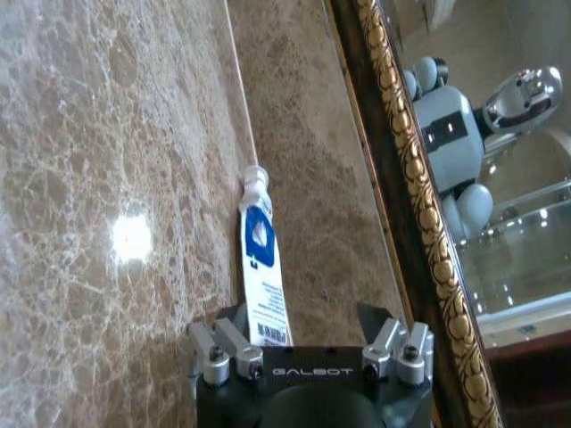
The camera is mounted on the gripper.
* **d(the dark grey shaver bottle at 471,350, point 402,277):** Not in this picture
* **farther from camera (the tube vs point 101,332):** The tube
